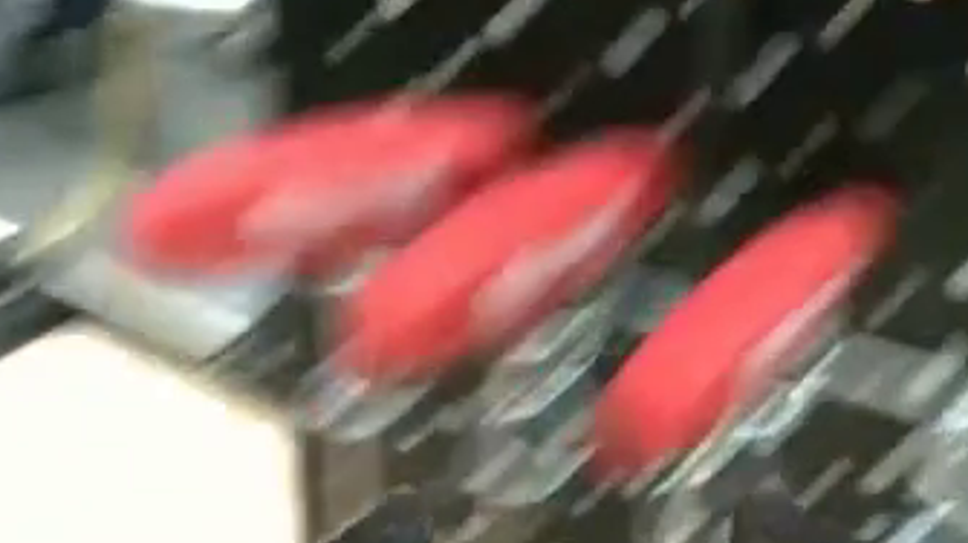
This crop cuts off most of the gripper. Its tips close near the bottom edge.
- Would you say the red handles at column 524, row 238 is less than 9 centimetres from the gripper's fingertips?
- yes
